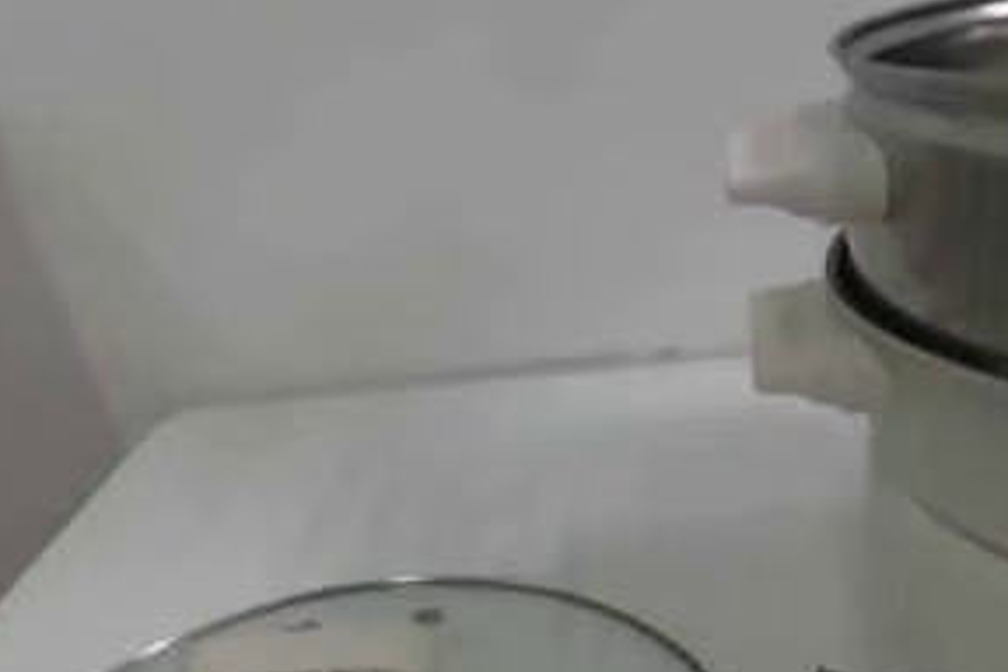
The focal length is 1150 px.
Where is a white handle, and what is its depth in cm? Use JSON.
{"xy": [803, 155], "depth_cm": 32.6}
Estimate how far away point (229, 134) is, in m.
0.689
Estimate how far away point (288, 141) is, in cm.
68.9
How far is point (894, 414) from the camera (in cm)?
34.3
